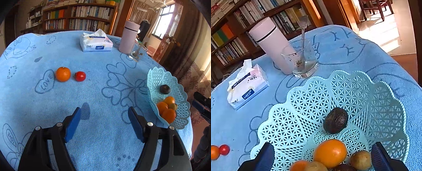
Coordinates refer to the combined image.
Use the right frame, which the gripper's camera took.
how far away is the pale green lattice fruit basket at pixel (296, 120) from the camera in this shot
0.267 m.
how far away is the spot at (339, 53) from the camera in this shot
0.393 m.
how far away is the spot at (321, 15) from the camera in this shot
1.341 m.
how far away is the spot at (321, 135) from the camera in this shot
0.245 m.
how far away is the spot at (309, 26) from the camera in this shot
1.292 m.
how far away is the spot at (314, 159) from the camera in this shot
0.191 m.
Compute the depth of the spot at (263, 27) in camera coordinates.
I'd estimate 0.353 m.
